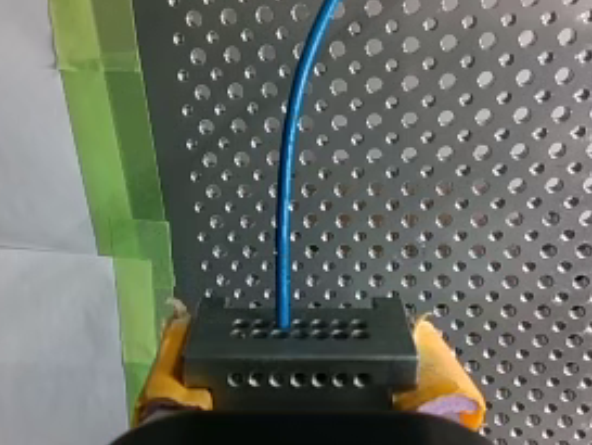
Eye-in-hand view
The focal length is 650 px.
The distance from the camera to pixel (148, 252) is 0.42 metres.
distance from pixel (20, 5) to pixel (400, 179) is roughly 0.24 metres
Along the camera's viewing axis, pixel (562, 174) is 0.37 metres out.
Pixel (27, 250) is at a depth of 0.44 metres.
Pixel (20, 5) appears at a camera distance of 0.38 metres.
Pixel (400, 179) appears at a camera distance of 0.39 metres.
